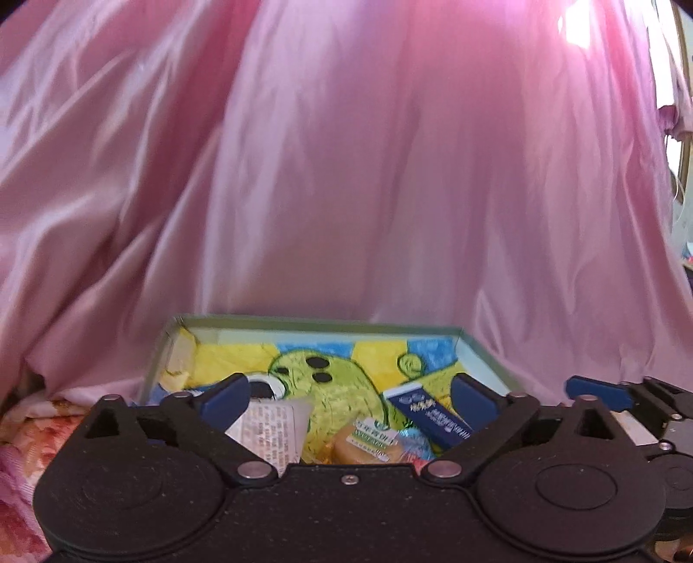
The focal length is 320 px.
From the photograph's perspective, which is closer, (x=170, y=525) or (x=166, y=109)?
(x=170, y=525)

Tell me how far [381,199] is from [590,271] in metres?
0.365

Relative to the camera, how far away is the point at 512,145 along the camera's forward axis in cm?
39.7

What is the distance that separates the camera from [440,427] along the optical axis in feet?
0.789

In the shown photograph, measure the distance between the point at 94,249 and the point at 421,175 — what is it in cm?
36.3

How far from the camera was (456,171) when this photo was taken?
0.374 m

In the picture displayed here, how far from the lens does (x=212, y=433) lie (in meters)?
0.072

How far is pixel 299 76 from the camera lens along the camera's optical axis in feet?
0.757

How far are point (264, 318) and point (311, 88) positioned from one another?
0.758 ft

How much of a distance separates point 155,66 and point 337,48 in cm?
21.7

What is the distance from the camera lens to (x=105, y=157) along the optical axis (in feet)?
0.830

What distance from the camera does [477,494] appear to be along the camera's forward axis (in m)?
0.052

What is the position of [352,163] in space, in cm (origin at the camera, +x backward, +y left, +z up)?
(-29.1, -0.3, 13.1)

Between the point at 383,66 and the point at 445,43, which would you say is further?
the point at 445,43

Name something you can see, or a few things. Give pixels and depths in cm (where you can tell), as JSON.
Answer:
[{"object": "dark blue packet", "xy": [433, 415], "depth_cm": 25.6}, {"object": "shallow box", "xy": [302, 323], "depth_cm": 34.5}, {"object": "clear printed packet", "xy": [272, 428]}, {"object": "green label", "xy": [368, 441], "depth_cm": 19.8}]

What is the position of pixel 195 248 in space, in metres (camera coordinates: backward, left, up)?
(-0.302, 0.157, 0.052)

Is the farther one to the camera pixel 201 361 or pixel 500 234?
pixel 500 234

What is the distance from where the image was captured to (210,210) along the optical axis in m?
0.284
